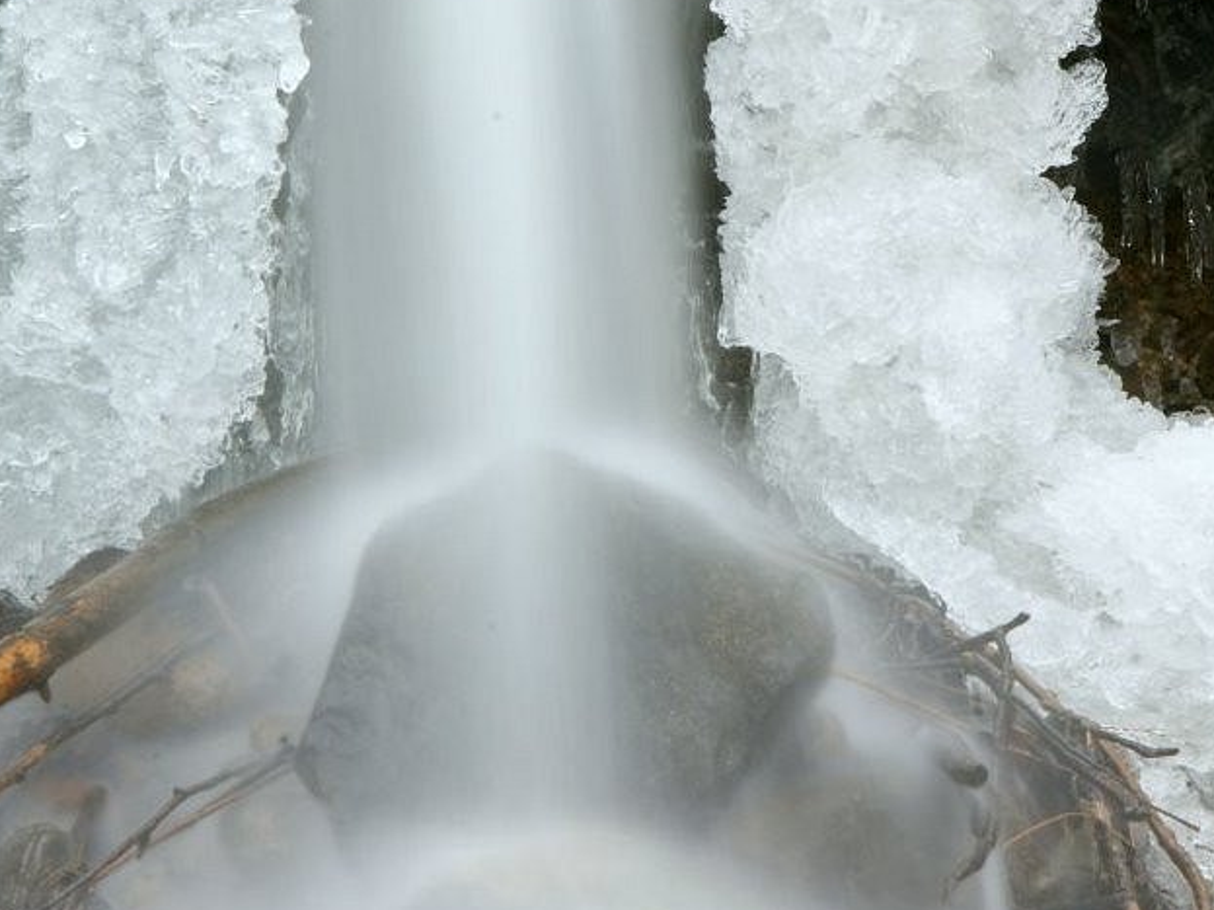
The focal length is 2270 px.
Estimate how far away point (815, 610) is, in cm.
179.5
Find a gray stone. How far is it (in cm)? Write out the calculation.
Position in the image: (560, 655)
Opposite edges: (316, 702), (825, 610)
Size in the image = √((825 − 316)² + (702 − 610)²) = 517 px
True size ≈ 40.0 cm
Distance = focal length × true size / size in the image = 2270 × 40.0 / 517 = 175.6 cm
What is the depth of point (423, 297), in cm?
192.5
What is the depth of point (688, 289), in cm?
197.0
